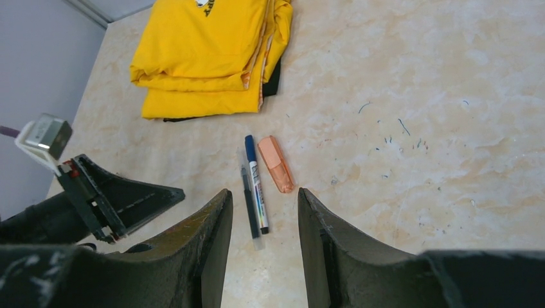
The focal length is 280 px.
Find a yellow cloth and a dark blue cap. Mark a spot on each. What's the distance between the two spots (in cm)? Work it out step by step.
Yellow cloth: pixel (214, 92), depth ≈ 43.4 cm
Dark blue cap: pixel (249, 140), depth ≈ 40.0 cm
Offset in the image plane ≈ 9.5 cm
Depth offset = 43.4 - 40.0 = 3.4 cm
Straight-line distance = √(offset in the image plane² + depth offset²) = √(9.5² + 3.4²) = 10.1 cm
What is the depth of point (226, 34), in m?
0.451
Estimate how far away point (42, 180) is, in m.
0.650
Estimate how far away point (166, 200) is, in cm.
33.2
